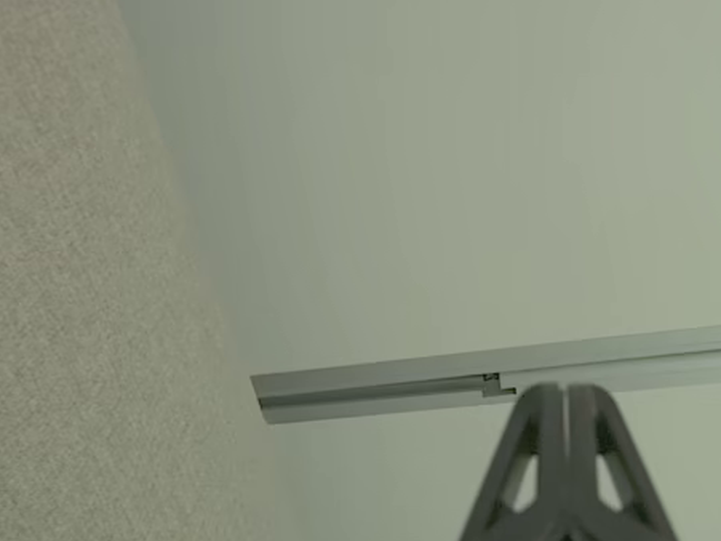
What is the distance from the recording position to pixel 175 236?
375 millimetres

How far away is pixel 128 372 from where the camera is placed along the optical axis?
0.315 metres

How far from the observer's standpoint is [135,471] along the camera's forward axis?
31.0 centimetres

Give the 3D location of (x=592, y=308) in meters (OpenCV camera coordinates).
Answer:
(0.209, 0.035, 0.702)

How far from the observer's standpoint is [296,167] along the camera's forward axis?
69.2cm

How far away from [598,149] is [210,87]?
311 mm

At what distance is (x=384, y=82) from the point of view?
644 millimetres

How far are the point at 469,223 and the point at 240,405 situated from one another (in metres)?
0.317

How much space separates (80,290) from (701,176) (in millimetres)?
503

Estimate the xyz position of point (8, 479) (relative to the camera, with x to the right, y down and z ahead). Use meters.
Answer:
(-0.093, 0.058, 0.244)

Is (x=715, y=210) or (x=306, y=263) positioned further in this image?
(x=306, y=263)

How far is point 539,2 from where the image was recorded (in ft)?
1.939

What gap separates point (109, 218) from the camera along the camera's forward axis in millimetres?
317

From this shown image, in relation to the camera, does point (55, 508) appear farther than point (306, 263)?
No

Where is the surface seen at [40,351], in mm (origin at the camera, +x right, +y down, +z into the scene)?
(-92, 25, 266)

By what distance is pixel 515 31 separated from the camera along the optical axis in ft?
1.985

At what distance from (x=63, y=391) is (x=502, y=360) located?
0.520 meters

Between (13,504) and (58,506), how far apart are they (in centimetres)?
2.0

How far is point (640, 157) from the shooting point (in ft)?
2.058

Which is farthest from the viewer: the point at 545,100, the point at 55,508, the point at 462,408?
the point at 462,408

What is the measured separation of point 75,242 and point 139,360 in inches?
2.17

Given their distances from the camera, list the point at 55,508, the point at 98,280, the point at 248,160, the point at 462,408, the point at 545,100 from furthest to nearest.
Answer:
the point at 462,408 > the point at 248,160 > the point at 545,100 > the point at 98,280 > the point at 55,508

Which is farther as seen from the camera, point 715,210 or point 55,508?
point 715,210
